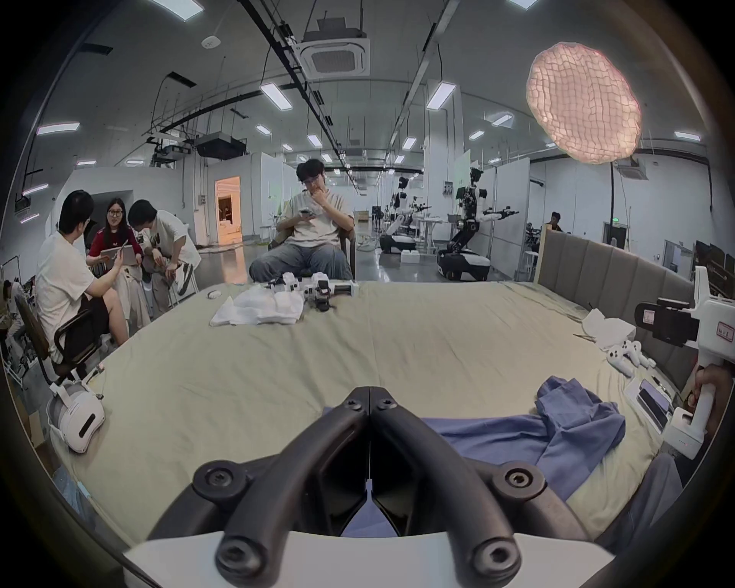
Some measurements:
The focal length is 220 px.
Q: How far does point [263, 131] lie from the point of view of this shot? [cm] Tell me briefly.
A: Approximately 519.2 cm.
Q: Which lies at a shorter distance from the camera: point [521, 142] or point [279, 342]? Tell me briefly.
A: Point [279, 342], by the look of it.
Q: Need the closer of point [524, 196] and point [416, 443] to the camera. Answer in a sentence.
A: Point [416, 443] is nearer the lens.
Q: What depth would a depth sensor at the camera report for point [311, 289]? [cm] Tell me briefly.
A: Depth: 82.4 cm.
Q: Point [535, 328] is how far from the camera? [cm] Tell me briefly.
A: About 62.9 cm from the camera.
Q: What's the distance between point [524, 196] and point [263, 131]? [cm] Tell me briefly.
A: Just about 739.3 cm.
Q: Point [279, 342] and point [311, 289]: distance? [cm] Answer in a sentence.
A: That's roughly 30.7 cm.
Q: Now find how far point [521, 142] is from point [416, 443]. [cm] Tell me briefly.
A: About 926.7 cm apart.
